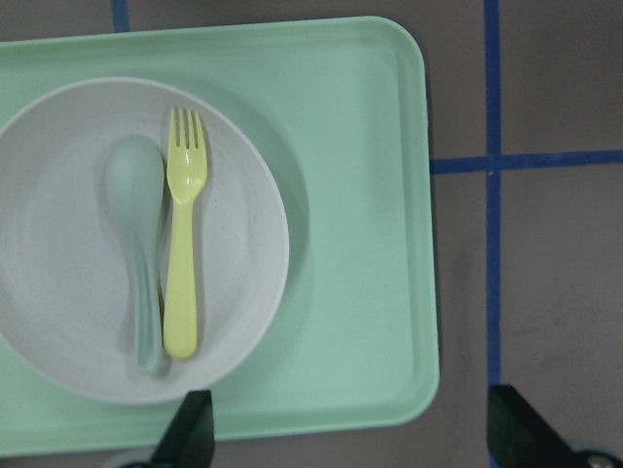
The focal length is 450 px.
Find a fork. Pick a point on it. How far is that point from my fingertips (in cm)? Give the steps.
Where the fingertips would meet: at (347, 398), depth ≈ 16.0 cm
Fork: at (187, 165), depth ≈ 28.6 cm
Forward = object depth - fingertip depth = 28.6 - 16.0 = 12.6 cm
Right of the fingertips ≈ -9.1 cm
Down from the fingertips ≈ -10.2 cm
Straight-line distance = √(forward² + right² + down²) = √(12.6² + (-9.1)² + (-10.2)²) = 18.6 cm
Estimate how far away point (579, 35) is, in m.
0.297
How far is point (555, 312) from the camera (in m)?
0.320
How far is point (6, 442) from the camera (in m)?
0.314
